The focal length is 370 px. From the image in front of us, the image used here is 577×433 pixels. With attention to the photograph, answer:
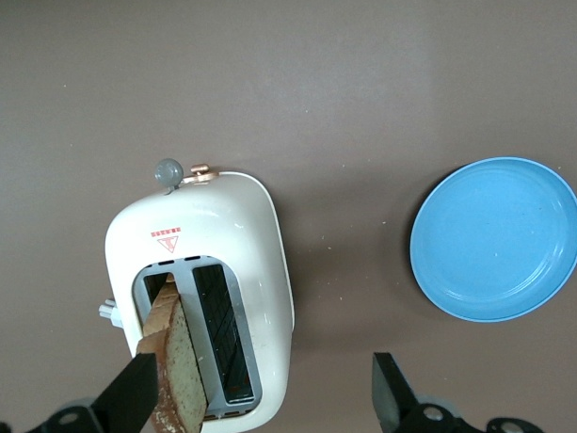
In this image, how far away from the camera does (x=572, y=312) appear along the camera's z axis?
1.498 feet

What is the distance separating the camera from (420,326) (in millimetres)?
467

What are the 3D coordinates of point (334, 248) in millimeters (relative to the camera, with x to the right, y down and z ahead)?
(57, 39, 450)

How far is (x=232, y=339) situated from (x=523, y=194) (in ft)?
1.21

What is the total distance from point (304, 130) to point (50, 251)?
357 millimetres

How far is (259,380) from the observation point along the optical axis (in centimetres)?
30.7

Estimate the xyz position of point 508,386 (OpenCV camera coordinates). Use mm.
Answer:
(295, 228, 480)

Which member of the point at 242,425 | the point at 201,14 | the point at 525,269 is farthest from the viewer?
the point at 525,269

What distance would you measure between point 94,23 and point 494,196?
49.7cm

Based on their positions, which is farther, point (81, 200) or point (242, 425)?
point (81, 200)

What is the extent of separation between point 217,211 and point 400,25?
11.52 inches

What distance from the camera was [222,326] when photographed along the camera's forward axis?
0.35m

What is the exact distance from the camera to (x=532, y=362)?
47.2 centimetres

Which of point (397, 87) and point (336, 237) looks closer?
point (397, 87)

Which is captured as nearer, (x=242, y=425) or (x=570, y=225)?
(x=242, y=425)

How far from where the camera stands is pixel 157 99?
42.0cm

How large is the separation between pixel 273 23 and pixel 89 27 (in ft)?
0.67

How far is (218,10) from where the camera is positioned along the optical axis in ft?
1.31

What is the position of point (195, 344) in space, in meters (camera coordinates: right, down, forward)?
(-0.078, 0.107, 0.301)

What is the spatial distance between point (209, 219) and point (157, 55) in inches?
9.52

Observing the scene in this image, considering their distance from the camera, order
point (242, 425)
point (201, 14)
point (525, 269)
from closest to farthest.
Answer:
point (242, 425) → point (201, 14) → point (525, 269)

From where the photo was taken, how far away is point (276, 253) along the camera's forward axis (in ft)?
1.23

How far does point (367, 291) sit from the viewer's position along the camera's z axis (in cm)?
46.0
